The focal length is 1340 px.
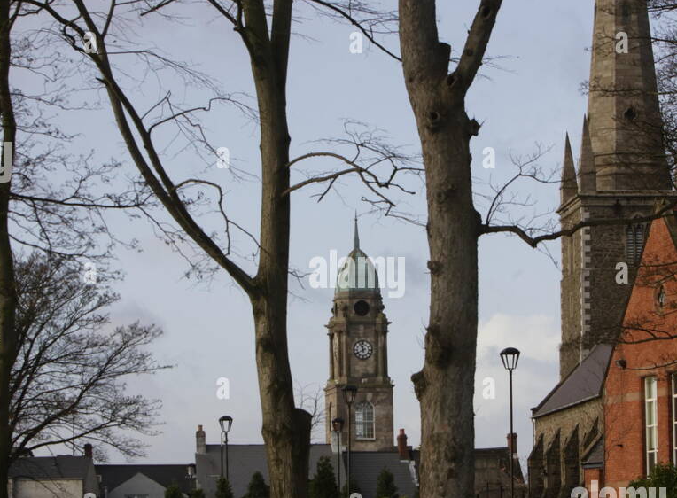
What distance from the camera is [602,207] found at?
74.5 m

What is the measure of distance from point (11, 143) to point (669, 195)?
10.8 meters

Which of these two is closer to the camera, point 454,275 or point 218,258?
point 454,275

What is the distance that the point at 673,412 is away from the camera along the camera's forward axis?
4361 centimetres

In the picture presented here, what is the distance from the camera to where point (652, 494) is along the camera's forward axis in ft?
106

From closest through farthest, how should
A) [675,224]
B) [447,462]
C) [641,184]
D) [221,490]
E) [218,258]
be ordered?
[447,462] → [218,258] → [641,184] → [675,224] → [221,490]

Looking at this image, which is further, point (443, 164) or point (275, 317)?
point (275, 317)

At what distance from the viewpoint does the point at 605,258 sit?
75.6m

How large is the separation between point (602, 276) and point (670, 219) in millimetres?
32600

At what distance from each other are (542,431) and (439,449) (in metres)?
57.2

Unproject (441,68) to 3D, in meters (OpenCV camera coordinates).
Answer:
(1.26, -2.19, 16.39)

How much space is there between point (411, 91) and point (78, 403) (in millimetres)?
29877

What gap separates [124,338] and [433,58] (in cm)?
3007

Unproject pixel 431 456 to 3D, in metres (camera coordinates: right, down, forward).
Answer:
(1.10, 2.44, 15.63)

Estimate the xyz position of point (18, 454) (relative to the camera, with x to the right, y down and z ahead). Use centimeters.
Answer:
(-970, 621, 4041)

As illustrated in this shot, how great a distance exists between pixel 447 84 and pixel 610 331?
41.1ft

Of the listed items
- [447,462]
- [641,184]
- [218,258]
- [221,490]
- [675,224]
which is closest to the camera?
[447,462]

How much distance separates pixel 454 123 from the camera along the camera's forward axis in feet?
52.8

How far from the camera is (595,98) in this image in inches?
2931

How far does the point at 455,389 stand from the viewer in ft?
51.1

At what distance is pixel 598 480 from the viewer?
54421mm

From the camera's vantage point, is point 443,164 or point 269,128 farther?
point 269,128

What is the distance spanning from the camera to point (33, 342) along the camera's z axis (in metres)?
43.7
